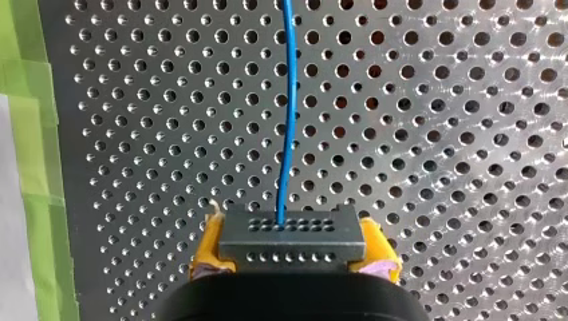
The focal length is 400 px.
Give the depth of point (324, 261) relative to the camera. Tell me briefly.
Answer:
The camera is separated from point (324, 261) by 12.2cm.
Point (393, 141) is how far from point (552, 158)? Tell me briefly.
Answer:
A straight line from point (552, 158) to point (393, 141) would be 9.8cm long.
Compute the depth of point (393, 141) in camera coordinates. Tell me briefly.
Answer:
The z-distance from the camera to point (393, 141) is 26.7cm.
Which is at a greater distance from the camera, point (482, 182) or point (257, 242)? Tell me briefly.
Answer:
Checking point (482, 182) against point (257, 242), the farther from the camera turns out to be point (482, 182).
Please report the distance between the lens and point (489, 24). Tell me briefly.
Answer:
Point (489, 24) sits 23.6cm from the camera.
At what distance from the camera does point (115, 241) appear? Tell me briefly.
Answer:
The estimated depth of point (115, 241) from the camera is 33.7cm.
